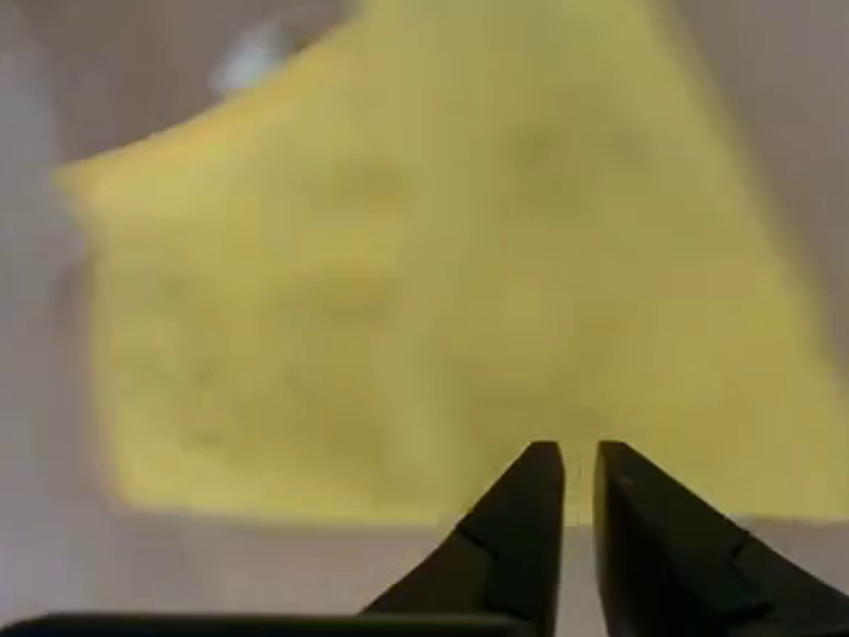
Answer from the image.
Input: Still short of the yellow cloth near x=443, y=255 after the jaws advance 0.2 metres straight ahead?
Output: No
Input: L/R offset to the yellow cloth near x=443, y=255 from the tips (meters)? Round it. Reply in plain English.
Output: With respect to the gripper tips, the lateral displacement of the yellow cloth near x=443, y=255 is 0.03 metres left.
